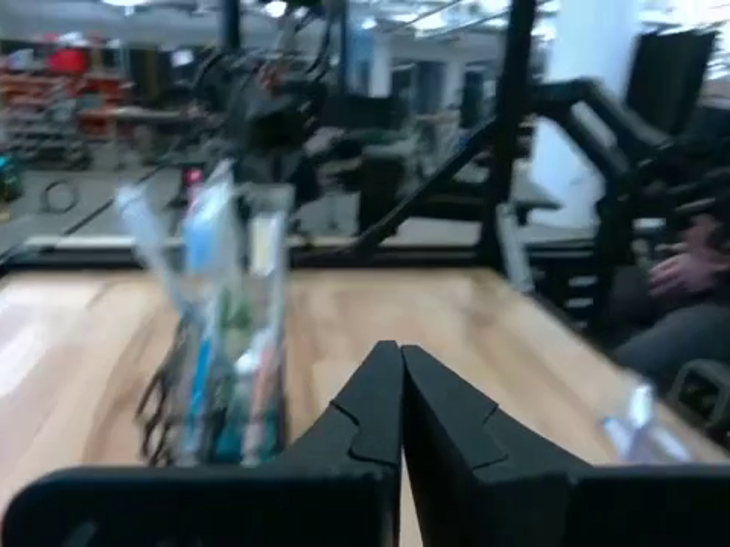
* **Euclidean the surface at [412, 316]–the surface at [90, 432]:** 37.2 centimetres
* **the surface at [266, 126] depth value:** 53.9 centimetres
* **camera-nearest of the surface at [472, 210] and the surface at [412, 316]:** the surface at [412, 316]
